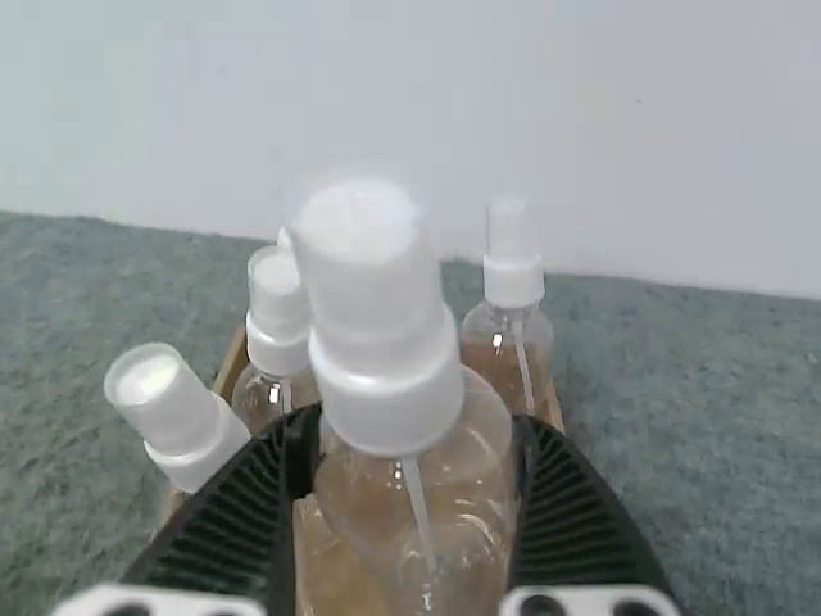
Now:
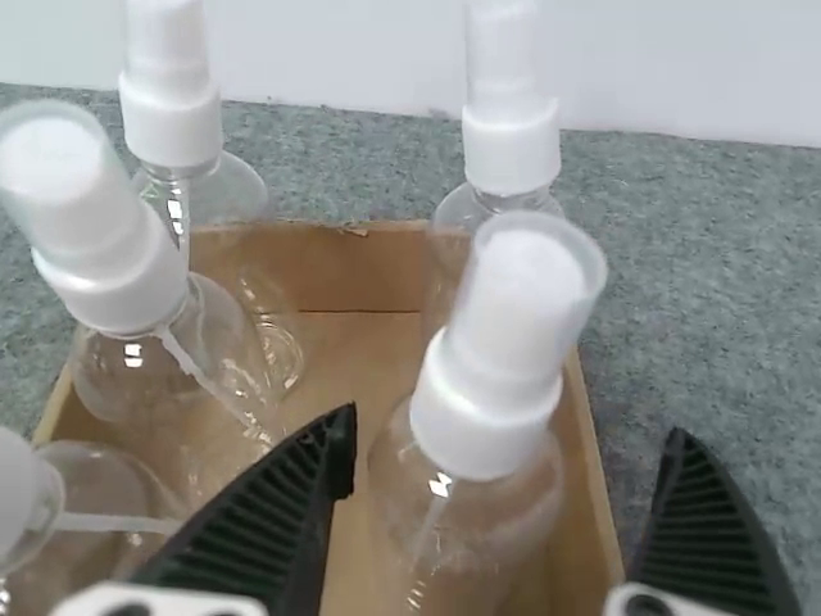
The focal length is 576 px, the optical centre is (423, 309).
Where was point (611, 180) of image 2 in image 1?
[594, 311]
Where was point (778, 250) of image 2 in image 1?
[727, 369]
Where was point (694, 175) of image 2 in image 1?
[660, 310]
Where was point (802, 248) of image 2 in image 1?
[746, 367]
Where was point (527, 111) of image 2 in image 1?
[522, 258]
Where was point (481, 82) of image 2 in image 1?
[494, 242]
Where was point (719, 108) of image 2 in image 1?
[677, 261]
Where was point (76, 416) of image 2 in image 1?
hidden
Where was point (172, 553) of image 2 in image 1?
on the gripper
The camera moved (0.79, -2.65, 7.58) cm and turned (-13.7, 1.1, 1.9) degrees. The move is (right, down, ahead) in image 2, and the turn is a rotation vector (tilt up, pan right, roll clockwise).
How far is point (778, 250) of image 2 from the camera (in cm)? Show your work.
Same point in image 1: (727, 369)
Lens distortion: small
Without the rotation = (727, 369) rotated by (13.7, -1.1, -1.9) degrees = (714, 221)
Shift in x = 714 - 778 = -64 px
Pixels from centre = 714 - 423 = 291 px
Depth = (focal length * move right - pixels from centre * move ahead) / shift = (576 * 0.79 - 291 * 7.58) / (-64) = (455.04 - 2205.78) / (-64) = -1750.74 / (-64) = 27.4 cm
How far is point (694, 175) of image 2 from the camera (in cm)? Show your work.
Same point in image 1: (660, 310)
Lens distortion: small
Without the rotation = (660, 310) rotated by (13.7, -1.1, -1.9) degrees = (652, 162)
Shift in x = 652 - 694 = -42 px
Pixels from centre = 652 - 423 = 229 px
Depth = (focal length * move right - pixels from centre * move ahead) / shift = (576 * 0.79 - 229 * 7.58) / (-42) = (455.04 - 1735.82) / (-42) = -1280.78 / (-42) = 30.5 cm
